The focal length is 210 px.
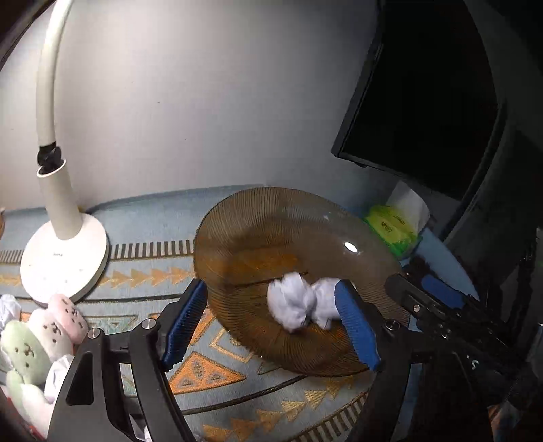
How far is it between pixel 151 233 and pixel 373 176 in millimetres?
518

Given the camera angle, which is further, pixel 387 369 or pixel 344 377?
pixel 344 377

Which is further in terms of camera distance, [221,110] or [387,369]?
[221,110]

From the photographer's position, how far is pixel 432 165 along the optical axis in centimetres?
36.6

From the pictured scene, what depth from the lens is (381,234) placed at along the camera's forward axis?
0.438 m

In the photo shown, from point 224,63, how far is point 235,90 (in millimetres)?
46

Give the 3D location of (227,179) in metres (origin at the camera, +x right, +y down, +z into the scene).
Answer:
(-0.072, -0.082, 0.347)

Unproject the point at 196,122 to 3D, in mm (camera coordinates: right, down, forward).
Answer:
(-105, -150, 260)

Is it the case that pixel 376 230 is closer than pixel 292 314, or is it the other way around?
pixel 292 314

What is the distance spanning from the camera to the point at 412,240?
398mm

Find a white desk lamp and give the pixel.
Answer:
[64,252]

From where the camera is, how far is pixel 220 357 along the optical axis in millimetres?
184

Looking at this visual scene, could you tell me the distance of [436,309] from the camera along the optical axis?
91mm

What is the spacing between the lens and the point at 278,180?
39.1 centimetres

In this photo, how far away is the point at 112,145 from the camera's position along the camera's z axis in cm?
22.1

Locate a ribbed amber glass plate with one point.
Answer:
[258,224]

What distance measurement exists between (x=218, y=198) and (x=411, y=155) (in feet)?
1.214

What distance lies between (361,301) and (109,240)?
0.316 m

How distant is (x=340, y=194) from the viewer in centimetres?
48.9
